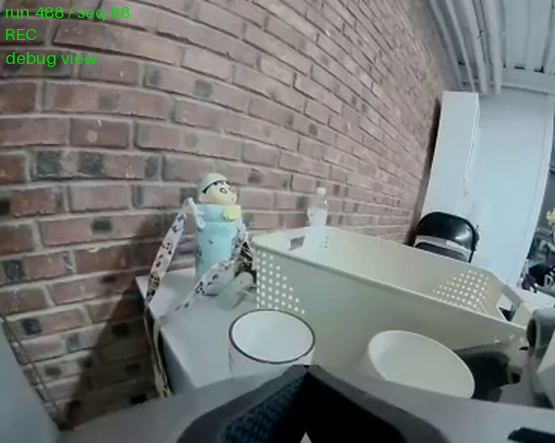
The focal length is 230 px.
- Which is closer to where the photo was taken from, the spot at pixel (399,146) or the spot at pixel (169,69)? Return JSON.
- {"value": "spot at pixel (169,69)"}
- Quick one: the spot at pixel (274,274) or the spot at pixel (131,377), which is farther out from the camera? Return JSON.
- {"value": "spot at pixel (131,377)"}
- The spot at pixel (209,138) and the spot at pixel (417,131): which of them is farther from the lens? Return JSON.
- {"value": "spot at pixel (417,131)"}
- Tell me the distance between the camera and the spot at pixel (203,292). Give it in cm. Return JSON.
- {"value_cm": 35.2}
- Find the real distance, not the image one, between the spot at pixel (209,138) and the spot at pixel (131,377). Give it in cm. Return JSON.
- {"value_cm": 61.3}
